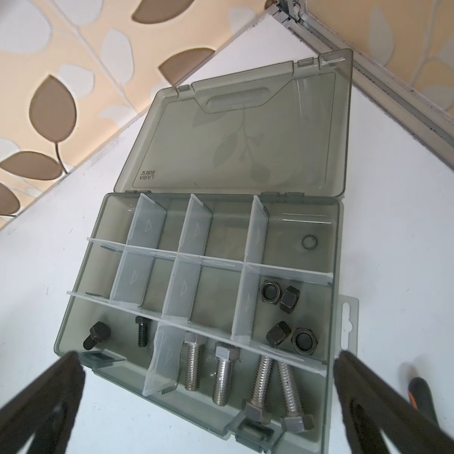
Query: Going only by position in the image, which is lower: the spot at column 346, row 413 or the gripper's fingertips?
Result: the spot at column 346, row 413
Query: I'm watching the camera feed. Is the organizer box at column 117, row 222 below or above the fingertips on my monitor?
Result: above
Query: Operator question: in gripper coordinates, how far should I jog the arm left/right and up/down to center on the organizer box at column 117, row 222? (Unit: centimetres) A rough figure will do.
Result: left by 13cm, down by 8cm
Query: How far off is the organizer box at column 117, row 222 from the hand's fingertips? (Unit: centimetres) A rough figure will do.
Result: about 31cm
